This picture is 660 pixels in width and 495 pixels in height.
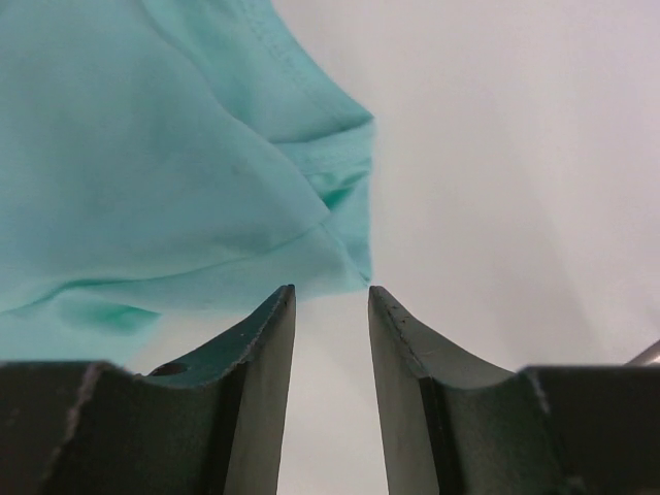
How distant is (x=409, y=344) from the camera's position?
9.0 cm

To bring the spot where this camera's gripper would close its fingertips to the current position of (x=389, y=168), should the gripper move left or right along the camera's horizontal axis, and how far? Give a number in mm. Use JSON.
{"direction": "right", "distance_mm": 29}

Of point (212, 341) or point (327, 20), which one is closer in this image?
point (212, 341)

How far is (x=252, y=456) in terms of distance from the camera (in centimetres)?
7.6

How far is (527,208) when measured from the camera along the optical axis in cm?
22.5

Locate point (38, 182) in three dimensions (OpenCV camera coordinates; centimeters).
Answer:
(-12.8, -2.9, 17.2)

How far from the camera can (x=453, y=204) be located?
0.216m

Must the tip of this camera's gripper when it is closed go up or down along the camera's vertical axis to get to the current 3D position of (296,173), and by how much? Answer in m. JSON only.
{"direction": "up", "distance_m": 0.052}

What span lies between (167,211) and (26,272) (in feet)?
0.217

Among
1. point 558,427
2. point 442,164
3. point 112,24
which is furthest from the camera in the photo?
point 442,164

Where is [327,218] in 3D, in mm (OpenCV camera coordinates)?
(-4, -15, 195)

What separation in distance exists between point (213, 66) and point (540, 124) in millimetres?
166

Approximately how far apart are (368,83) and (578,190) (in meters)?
0.136

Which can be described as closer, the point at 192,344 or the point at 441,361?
the point at 441,361

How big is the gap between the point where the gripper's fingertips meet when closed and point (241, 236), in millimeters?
62

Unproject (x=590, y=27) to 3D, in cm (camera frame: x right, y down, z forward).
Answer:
(13.0, -11.3, 20.2)

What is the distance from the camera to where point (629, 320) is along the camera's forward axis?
0.865 ft

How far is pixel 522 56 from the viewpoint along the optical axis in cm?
20.0

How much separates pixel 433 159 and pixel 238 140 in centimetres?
9.7

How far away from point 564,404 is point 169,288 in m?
0.186

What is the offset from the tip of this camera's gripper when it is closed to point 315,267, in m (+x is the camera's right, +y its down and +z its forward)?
(-0.009, -0.008, 0.053)

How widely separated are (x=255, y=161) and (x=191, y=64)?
48 millimetres

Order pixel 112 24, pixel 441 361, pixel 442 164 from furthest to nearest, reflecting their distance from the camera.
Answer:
pixel 442 164, pixel 112 24, pixel 441 361

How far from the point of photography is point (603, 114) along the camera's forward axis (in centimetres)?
21.7

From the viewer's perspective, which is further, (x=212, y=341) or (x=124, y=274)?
(x=124, y=274)

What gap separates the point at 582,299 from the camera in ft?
0.824

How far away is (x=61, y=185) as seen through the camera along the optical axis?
6.85 inches
